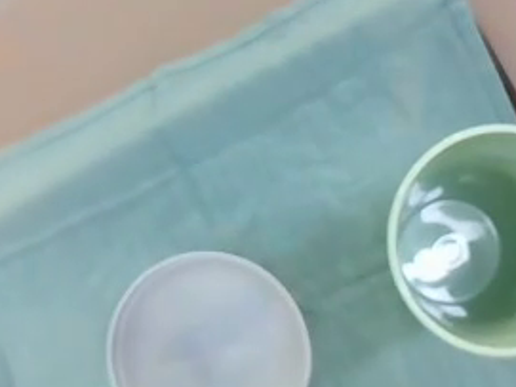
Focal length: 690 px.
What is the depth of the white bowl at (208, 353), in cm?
38.9
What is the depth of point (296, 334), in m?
0.385
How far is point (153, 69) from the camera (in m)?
0.418
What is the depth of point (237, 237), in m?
0.403
